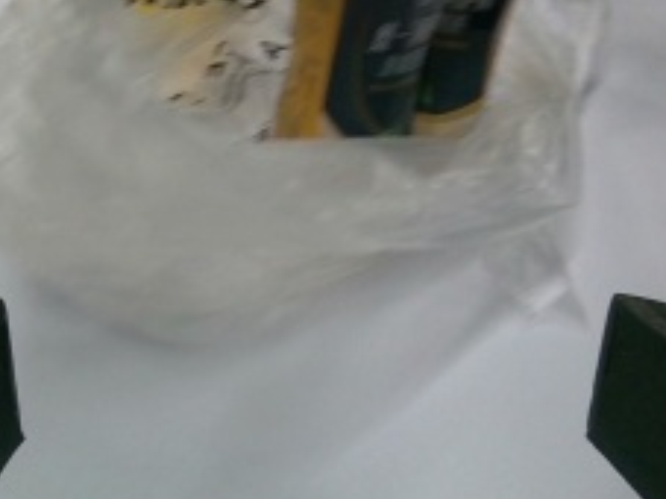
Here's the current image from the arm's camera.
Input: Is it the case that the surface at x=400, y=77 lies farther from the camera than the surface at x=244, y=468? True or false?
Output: true
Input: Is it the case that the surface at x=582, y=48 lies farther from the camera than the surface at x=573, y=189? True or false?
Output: true
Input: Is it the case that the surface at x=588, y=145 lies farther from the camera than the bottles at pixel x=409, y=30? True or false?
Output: true
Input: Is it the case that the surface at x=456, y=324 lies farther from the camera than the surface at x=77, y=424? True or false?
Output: true
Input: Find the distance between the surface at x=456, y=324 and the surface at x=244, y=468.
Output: ~10.2 centimetres
